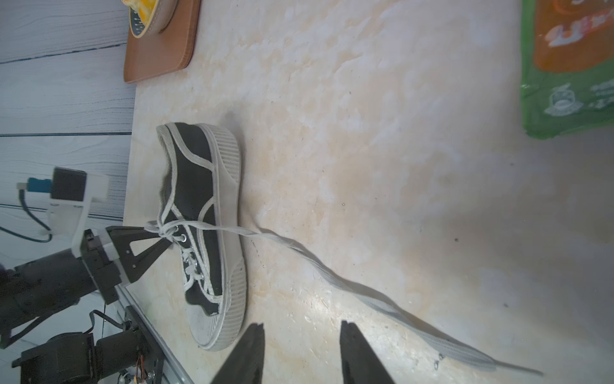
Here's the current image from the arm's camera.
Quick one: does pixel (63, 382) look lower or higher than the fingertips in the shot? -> Lower
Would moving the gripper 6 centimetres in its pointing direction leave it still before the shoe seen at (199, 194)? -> Yep
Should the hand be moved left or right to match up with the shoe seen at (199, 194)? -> Left
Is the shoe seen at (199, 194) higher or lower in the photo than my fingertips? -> Higher
